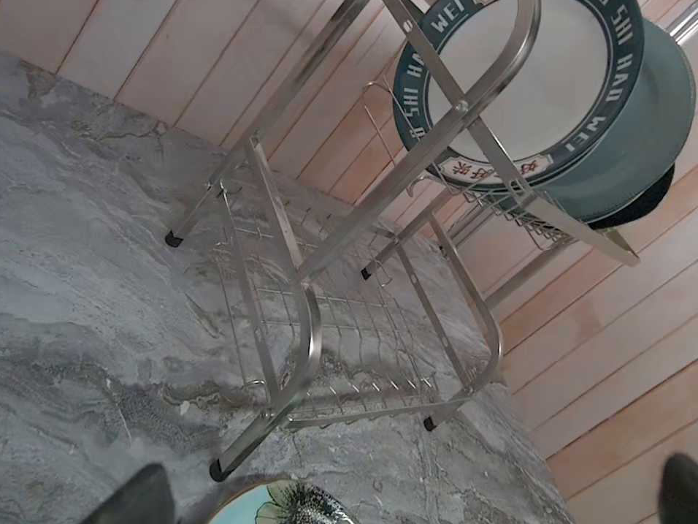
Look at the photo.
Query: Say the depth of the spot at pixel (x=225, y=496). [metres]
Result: 0.425
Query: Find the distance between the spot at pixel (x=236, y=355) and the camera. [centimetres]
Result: 51.1
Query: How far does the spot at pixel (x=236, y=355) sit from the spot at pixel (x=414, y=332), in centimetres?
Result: 31.6
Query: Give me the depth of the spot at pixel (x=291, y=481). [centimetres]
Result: 44.1
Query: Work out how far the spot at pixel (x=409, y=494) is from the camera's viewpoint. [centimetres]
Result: 55.3
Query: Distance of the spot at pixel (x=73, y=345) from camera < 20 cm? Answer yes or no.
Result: no
